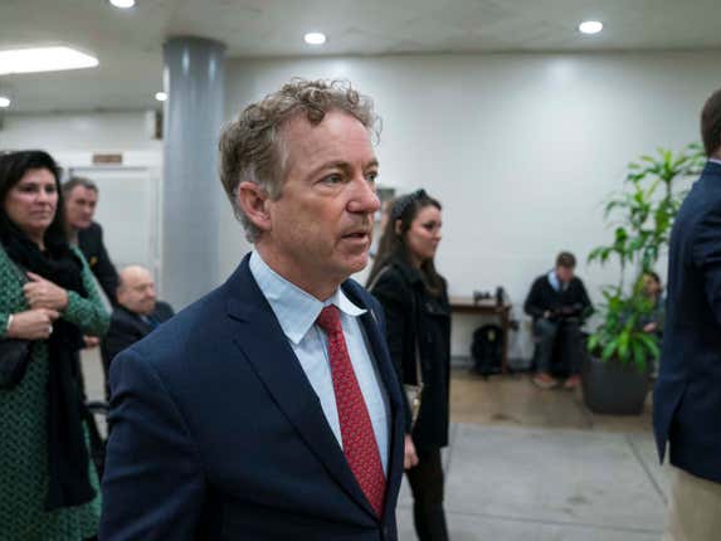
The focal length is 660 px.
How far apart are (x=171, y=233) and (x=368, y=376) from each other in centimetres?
591

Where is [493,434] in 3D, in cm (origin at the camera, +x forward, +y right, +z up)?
(488, 99, -121)

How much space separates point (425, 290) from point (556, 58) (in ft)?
18.1

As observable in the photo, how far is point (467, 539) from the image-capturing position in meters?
3.13

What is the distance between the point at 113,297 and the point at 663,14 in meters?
5.20

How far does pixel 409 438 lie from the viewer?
2.18 m

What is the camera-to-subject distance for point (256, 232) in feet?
3.55

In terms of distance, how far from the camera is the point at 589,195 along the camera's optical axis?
7115 millimetres

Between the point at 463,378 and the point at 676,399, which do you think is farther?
the point at 463,378

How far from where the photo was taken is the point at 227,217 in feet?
25.0

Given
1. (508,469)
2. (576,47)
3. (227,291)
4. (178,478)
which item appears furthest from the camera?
(576,47)

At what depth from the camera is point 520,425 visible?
5.13m

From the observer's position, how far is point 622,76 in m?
7.00

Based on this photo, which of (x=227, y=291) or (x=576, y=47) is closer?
(x=227, y=291)

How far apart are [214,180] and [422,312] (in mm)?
4839

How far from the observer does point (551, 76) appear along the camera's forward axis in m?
7.11

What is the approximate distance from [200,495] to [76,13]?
609 cm

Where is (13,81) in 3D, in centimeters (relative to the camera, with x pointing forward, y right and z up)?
(837, -449, 245)

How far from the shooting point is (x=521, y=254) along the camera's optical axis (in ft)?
23.9

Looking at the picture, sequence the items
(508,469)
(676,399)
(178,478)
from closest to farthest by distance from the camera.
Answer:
1. (178,478)
2. (676,399)
3. (508,469)

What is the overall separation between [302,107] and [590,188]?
664 cm

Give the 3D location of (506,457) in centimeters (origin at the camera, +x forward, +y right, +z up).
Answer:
(436, 96, -124)

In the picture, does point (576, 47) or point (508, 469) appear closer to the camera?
point (508, 469)
